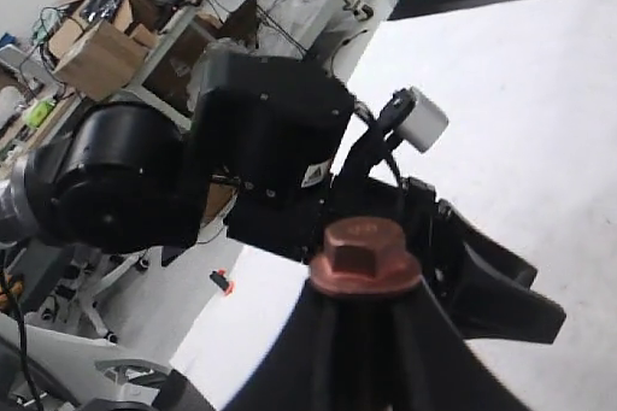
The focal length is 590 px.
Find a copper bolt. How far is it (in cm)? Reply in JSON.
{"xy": [363, 260], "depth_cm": 9.8}
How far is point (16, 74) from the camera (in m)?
3.579
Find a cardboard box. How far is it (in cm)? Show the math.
Pixel: (104, 59)
Endpoints: (79, 89), (123, 35)
Apparent size = sqrt((123 - 79)^2 + (89 - 35)^2) = 70 px
Physical size ≈ 28.1 cm
Distance = focal length * physical size / apparent size = 590 * 28.1 / 70 = 236.8 cm
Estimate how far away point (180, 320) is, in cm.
242.3
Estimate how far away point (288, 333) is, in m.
0.092
